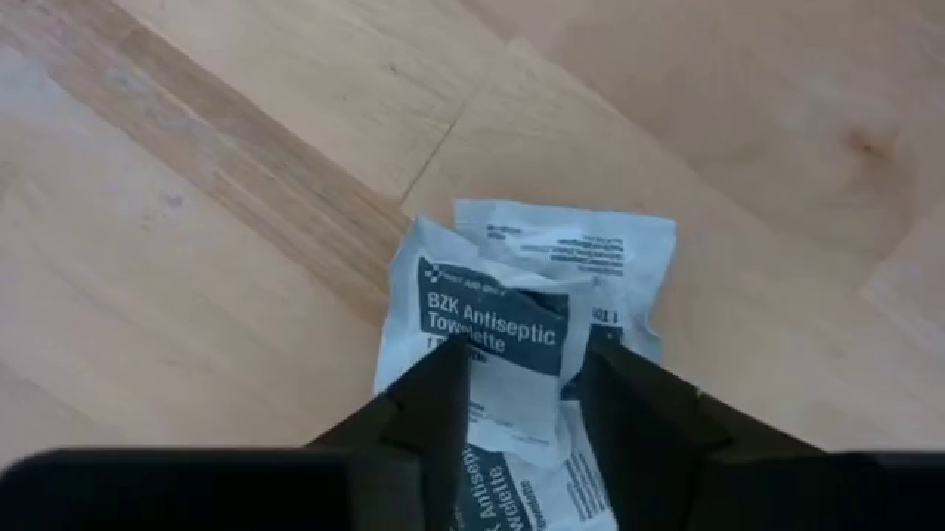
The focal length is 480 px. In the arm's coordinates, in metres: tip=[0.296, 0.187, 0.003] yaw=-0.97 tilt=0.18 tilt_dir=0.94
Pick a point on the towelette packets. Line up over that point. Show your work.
Towelette packets: at (508, 319)
Going straight down, the gripper lands at: (522, 348)
Gap right in the picture ~ -0.003 m
Gap up in the picture ~ 0.008 m
Picture right, in the arm's axes = (cos(yaw), sin(yaw)) = (cos(-0.97), sin(-0.97)) = (0.565, -0.825)
Picture up, in the arm's axes = (-sin(yaw), cos(yaw)) = (0.825, 0.565)
Move = gap right * picture right + gap up * picture up = -0.003 * (0.565, -0.825) + 0.008 * (0.825, 0.565) = (0.005, 0.007) m
Goal = tip + move = (0.296, 0.187) + (0.005, 0.007) = (0.301, 0.194) m
Distance to move = sqrt(0.005**2 + 0.007**2) = 0.009 m
Lined up already (within 0.02 m)? 0.009 < 0.02, so yes
